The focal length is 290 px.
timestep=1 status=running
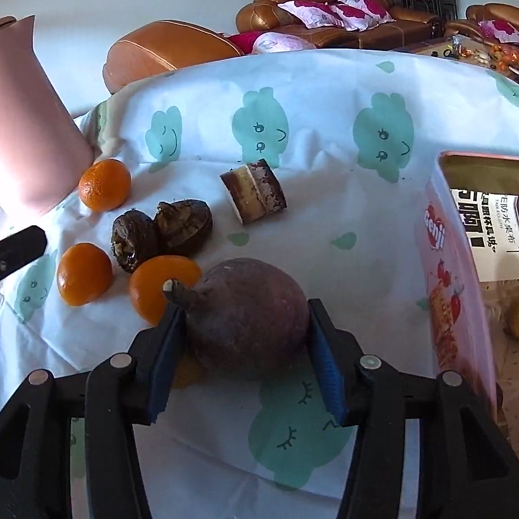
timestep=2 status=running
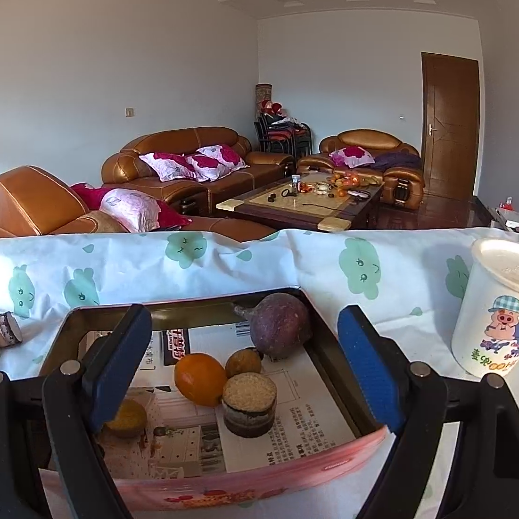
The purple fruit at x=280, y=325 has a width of 0.05 m.
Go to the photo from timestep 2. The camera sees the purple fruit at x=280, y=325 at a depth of 0.20 m.
